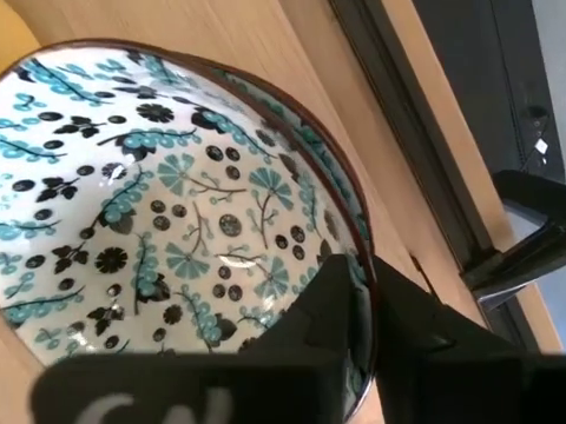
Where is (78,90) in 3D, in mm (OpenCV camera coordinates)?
(-61, -37, 119)

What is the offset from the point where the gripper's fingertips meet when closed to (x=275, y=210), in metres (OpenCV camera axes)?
(-0.021, -0.019, 0.018)

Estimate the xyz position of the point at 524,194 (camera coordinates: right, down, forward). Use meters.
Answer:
(0.153, -0.011, 0.232)

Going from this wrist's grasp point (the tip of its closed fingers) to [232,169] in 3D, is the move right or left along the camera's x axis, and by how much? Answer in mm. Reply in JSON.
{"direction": "left", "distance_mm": 35}

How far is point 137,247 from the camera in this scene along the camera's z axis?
0.15m

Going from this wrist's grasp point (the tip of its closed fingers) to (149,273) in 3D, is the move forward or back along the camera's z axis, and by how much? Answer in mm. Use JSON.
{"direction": "forward", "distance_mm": 41}

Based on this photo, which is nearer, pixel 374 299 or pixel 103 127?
pixel 374 299

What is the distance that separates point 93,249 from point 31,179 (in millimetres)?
31

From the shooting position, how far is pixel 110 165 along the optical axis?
14.2cm

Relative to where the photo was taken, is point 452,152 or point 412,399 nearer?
point 412,399

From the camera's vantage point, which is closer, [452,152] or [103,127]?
[103,127]

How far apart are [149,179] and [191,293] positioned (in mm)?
45

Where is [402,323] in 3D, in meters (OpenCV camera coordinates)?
(0.021, 0.019, 0.065)

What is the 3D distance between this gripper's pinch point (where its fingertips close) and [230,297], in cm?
5.1

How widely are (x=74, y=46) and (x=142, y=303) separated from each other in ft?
0.30

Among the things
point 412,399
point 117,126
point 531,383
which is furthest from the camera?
point 117,126

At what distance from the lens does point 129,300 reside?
0.490 feet

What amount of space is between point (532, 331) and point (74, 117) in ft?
0.93

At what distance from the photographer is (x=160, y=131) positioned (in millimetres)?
132

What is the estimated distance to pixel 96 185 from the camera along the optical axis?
0.469 feet

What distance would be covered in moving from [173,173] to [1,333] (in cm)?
22.8

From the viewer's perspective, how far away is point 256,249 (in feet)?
0.44

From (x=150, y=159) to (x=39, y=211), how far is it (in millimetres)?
42

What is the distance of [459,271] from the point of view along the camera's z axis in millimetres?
238

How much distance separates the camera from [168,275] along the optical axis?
0.482 ft

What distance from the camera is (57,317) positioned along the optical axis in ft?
0.47

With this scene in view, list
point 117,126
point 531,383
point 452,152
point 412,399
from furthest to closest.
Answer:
point 452,152
point 117,126
point 412,399
point 531,383
